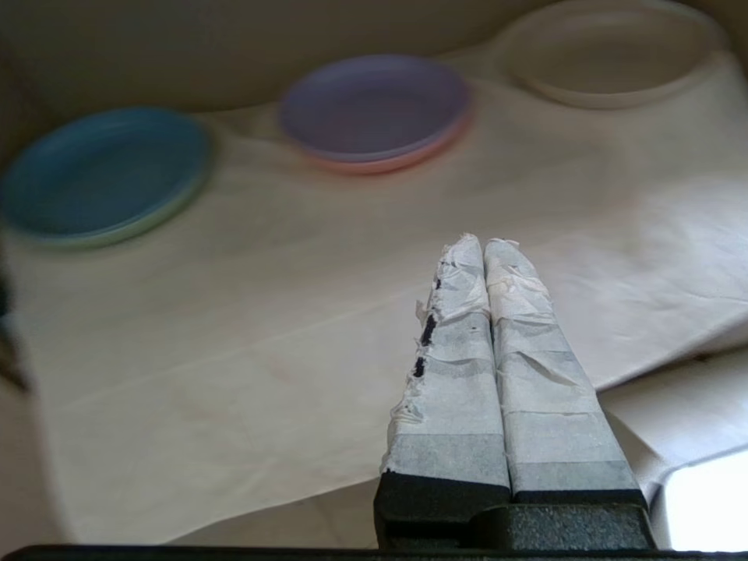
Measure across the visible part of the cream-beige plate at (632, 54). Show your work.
Physical span: about 23.9 cm
Endpoints: (496, 54), (719, 54)
Span in the image = 719 - 496 = 223 px
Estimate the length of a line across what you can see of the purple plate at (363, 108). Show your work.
Physical span: about 20.0 cm
Endpoints: (281, 124), (468, 90)
Span in the image = sqrt((468 - 281)^2 + (124 - 90)^2) = 190 px
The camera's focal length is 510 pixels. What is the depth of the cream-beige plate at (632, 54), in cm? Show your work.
Distance from the camera = focal length * physical span / span in the image = 510 * 23.9 / 223 = 54.7 cm
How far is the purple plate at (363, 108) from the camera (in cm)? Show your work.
Distance from the camera = focal length * physical span / span in the image = 510 * 20.0 / 190 = 53.7 cm
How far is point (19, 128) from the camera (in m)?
0.557
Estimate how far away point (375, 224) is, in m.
0.473
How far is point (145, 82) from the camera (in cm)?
63.7
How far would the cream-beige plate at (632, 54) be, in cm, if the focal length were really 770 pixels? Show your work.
Distance from the camera = focal length * physical span / span in the image = 770 * 23.9 / 223 = 82.5 cm
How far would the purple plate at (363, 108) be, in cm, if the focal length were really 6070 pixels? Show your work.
Distance from the camera = focal length * physical span / span in the image = 6070 * 20.0 / 190 = 638.9 cm
